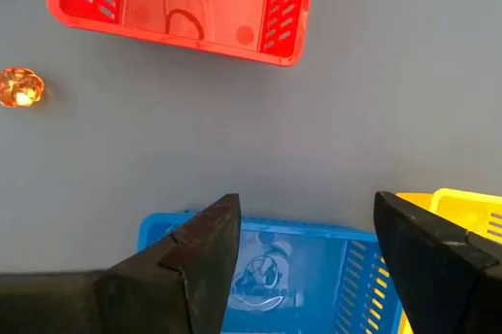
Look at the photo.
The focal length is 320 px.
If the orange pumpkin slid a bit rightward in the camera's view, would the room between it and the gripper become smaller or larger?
Smaller.
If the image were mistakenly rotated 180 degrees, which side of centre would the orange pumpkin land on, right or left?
Right.
